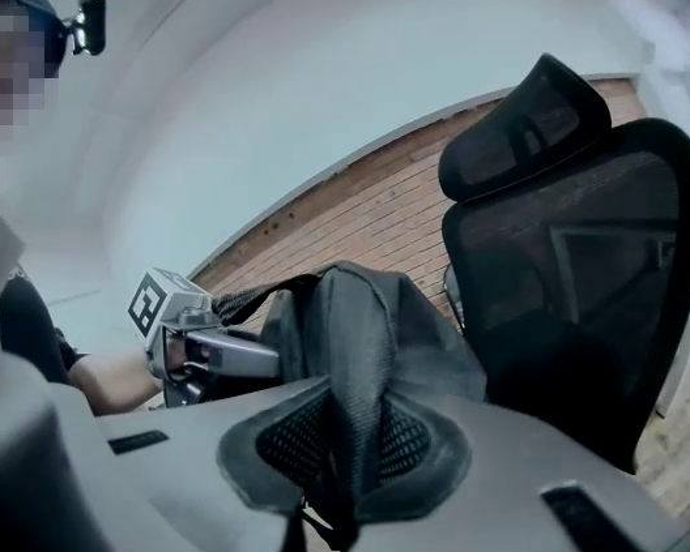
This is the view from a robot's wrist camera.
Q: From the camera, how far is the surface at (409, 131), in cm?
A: 74.9 cm
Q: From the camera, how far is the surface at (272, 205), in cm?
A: 91.9 cm
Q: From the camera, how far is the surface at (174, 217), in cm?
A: 108.6 cm
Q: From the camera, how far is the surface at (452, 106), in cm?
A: 64.0 cm
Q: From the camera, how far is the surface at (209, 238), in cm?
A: 105.2 cm
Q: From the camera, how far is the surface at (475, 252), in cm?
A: 38.7 cm
